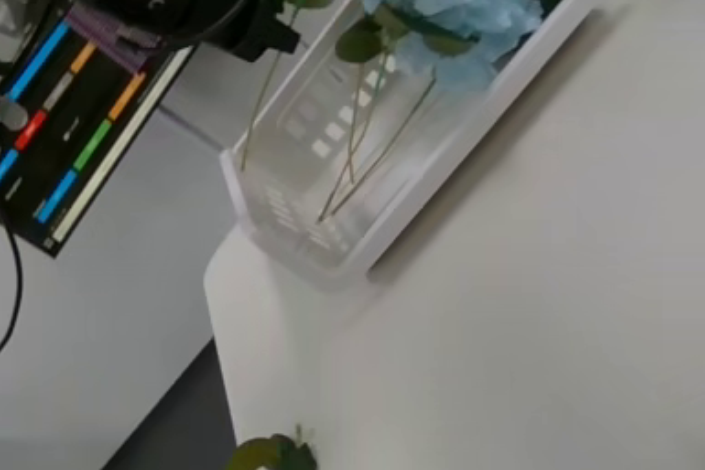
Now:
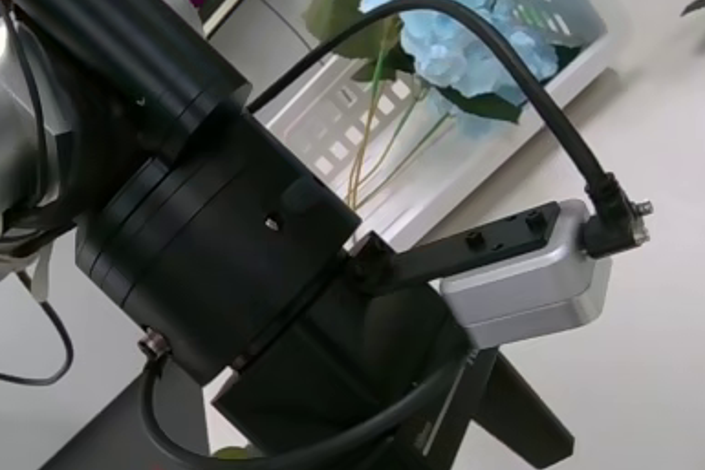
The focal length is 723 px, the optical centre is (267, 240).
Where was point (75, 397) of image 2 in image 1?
[111, 416]
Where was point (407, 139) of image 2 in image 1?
[399, 110]
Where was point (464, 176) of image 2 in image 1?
[459, 137]
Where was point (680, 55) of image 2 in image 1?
out of view
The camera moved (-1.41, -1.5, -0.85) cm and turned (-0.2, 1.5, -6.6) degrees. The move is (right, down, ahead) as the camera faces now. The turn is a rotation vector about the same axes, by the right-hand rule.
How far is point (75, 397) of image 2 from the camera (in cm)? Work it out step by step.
Match in image 1: (111, 416)
Lens distortion: small
Corrected for the turn = (111, 416) rotated by (0.2, -1.5, 6.6) degrees = (72, 394)
Disparity in x = 72 − 75 = -3 px, too small to triangulate
Depth ≈ 288.2 cm
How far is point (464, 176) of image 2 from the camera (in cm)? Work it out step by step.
Match in image 1: (459, 137)
Lens distortion: small
Corrected for the turn = (459, 137) rotated by (0.2, -1.5, 6.6) degrees = (450, 157)
Disparity in y = 157 − 176 = -19 px
Pixels from centre = 157 − 240 = -83 px
Depth = (focal length × move down − pixels from centre × move ahead) ÷ disparity = (723 × (-1.5) − (-83) × (-0.85)) ÷ (-19) = (-1084.5 − 70.55) ÷ (-19) = -1155.05 ÷ (-19) = 60.8 cm
